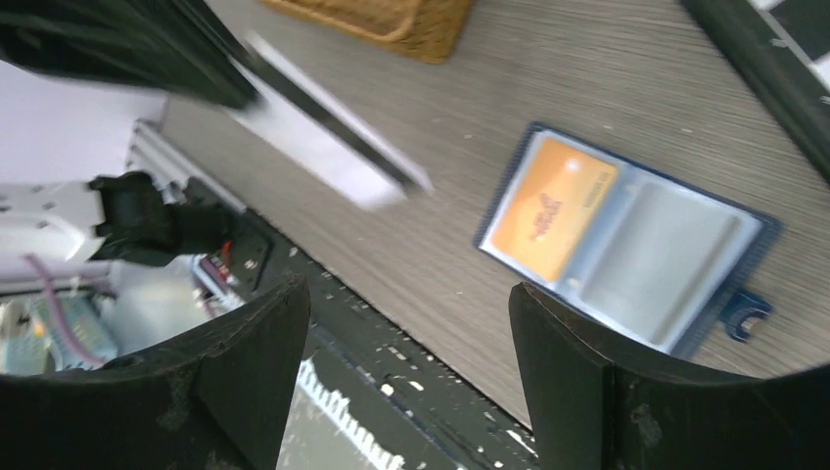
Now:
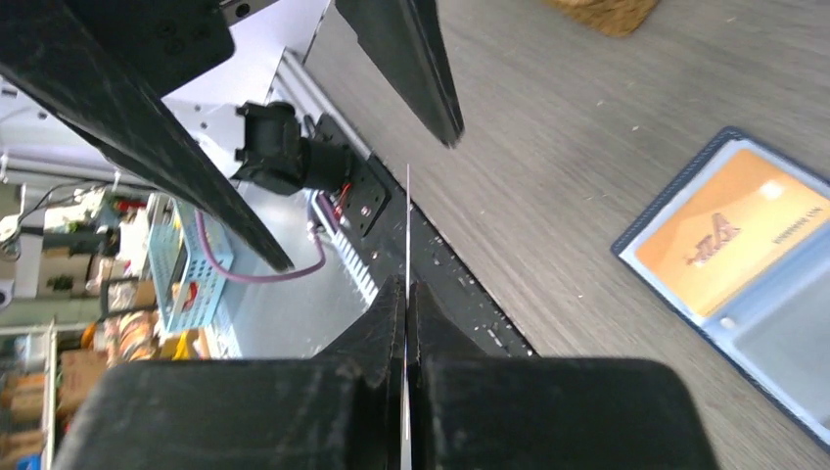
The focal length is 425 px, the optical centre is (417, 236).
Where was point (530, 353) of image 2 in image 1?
[430, 359]
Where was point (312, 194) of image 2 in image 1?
[193, 260]
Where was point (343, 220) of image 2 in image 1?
[230, 279]
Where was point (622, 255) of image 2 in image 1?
[482, 246]
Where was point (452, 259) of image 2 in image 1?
[342, 290]
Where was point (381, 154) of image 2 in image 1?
[255, 205]
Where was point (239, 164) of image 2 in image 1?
[100, 240]
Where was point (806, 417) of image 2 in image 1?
[641, 341]
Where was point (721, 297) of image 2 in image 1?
[562, 261]
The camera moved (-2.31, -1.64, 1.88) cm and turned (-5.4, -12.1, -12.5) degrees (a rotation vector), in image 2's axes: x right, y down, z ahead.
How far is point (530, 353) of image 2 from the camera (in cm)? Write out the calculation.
In image 1: (430, 359)
Lens distortion: small
With the camera's turn undone = (430, 359) rotated by (5.4, 12.1, 12.5) degrees = (497, 329)
Shift in x = 497 − 530 = -33 px
Pixels from centre = 497 − 417 = 80 px
Depth = (focal length × move right − pixels from centre × move ahead) / shift = (425 × (-2.31) − 80 × 1.88) / (-33) = (-981.75 − 150.4) / (-33) = -1132.15 / (-33) = 34.3 cm
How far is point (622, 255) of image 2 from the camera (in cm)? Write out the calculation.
In image 1: (482, 246)
Lens distortion: small
With the camera's turn undone = (482, 246) rotated by (5.4, 12.1, 12.5) degrees = (578, 230)
Shift in x = 578 − 622 = -44 px
Pixels from centre = 578 − 417 = 161 px
Depth = (focal length × move right − pixels from centre × move ahead) / shift = (425 × (-2.31) − 161 × 1.88) / (-44) = (-981.75 − 302.68) / (-44) = -1284.43 / (-44) = 29.2 cm
